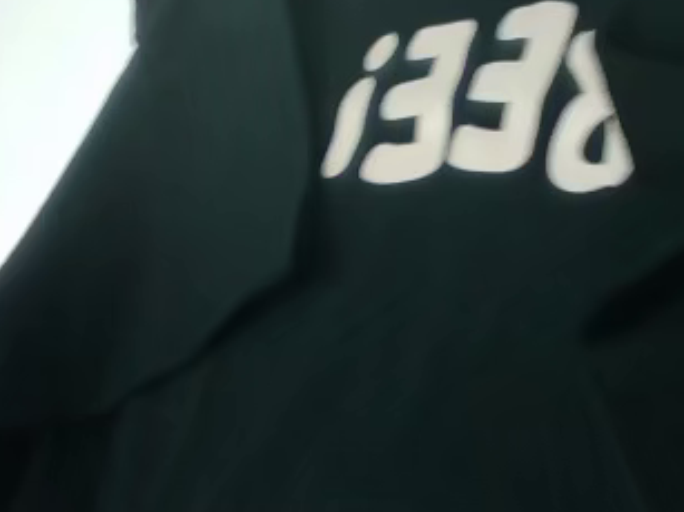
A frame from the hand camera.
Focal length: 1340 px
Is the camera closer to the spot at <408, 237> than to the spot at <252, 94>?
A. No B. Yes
B
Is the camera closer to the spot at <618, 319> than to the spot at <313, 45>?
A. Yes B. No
A
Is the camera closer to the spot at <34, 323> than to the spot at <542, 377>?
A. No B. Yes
A
